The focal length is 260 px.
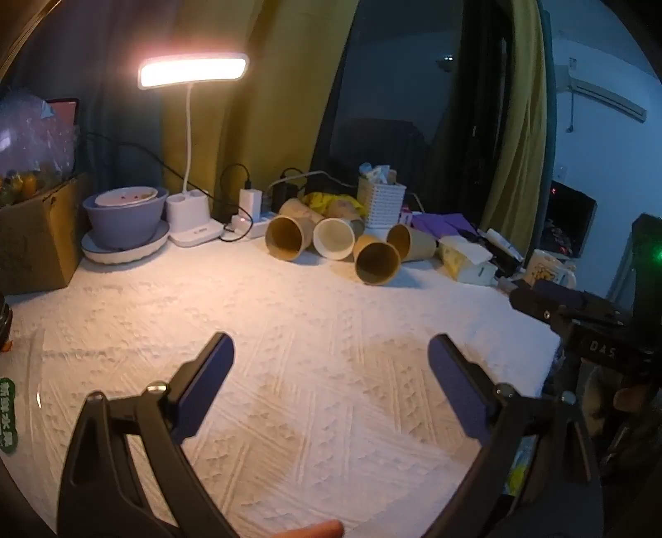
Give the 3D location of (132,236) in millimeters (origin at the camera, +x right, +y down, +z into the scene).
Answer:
(-312, -50, 312)

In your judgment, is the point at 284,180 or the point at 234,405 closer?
the point at 234,405

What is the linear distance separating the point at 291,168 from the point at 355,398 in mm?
460

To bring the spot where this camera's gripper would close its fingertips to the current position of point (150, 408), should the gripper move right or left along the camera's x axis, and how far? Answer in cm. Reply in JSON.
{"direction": "left", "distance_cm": 5.4}

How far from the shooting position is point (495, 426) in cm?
5.2

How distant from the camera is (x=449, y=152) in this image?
3.449ft

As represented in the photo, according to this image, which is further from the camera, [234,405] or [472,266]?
[472,266]

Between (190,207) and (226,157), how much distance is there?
13.1 cm

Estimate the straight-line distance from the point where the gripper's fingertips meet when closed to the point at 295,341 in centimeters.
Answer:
13.7

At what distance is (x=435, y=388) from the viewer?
22.1cm

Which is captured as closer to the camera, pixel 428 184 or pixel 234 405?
pixel 234 405

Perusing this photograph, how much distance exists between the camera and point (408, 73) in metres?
0.665

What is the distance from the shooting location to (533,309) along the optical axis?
0.471ft

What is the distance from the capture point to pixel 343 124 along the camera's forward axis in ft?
2.019

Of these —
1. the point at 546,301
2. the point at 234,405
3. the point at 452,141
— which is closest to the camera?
the point at 546,301

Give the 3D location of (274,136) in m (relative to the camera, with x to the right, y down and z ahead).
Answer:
(-0.116, -0.277, 0.475)

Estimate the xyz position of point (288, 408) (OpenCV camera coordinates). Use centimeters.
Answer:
(-3.4, 11.5, 18.4)

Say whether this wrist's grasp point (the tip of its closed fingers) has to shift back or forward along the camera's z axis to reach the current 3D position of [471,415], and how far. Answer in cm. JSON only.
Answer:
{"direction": "back", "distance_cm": 6.4}

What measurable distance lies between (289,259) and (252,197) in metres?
0.157

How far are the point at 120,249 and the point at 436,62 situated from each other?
124.9 centimetres

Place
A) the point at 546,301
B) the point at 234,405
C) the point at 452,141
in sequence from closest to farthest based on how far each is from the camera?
the point at 546,301 < the point at 234,405 < the point at 452,141

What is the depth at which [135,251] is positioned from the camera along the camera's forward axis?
0.301 meters

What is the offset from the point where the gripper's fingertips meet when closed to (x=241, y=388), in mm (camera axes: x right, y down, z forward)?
(-74, 68, 60)

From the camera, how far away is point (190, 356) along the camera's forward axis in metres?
0.205

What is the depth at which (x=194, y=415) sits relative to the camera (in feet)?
0.221

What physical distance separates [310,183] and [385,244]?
0.335 meters

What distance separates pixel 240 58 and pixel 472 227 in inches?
27.53
